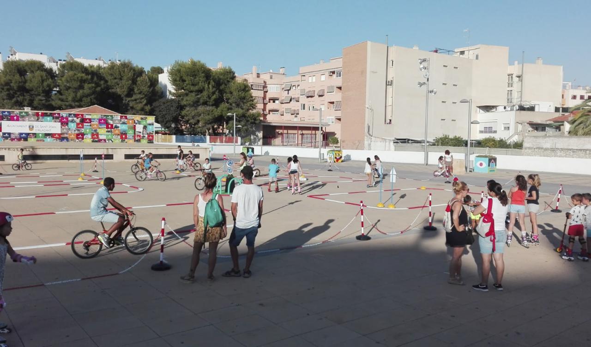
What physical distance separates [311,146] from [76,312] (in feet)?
231

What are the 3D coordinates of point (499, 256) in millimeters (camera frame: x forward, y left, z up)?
(7410, -3184, -1295)

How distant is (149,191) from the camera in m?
20.3

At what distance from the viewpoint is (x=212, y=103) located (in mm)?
72625

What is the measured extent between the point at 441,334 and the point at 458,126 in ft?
244

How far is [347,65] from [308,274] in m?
64.8

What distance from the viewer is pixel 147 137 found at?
4875 cm

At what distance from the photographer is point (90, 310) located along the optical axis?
6332mm

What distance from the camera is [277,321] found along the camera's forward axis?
6.08 metres

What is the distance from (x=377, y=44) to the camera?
66750 mm

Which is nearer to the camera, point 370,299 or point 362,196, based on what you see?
point 370,299

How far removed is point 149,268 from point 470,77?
248 feet

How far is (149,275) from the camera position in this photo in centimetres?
807

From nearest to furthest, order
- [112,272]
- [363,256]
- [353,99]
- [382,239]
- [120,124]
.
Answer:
[112,272] < [363,256] < [382,239] < [120,124] < [353,99]

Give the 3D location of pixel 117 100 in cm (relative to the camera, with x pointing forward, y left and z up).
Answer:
(7488, 2809, 1148)

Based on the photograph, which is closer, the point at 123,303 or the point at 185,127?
the point at 123,303

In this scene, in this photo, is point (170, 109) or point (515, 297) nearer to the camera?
point (515, 297)

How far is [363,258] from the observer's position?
9.52 m

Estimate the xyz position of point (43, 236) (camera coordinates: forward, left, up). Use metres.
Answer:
(10.97, 5.82, -1.45)

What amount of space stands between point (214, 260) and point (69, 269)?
8.93 feet

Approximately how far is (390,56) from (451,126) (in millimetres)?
15528

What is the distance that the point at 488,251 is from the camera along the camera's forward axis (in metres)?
7.36

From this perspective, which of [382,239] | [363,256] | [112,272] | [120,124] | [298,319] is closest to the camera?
[298,319]
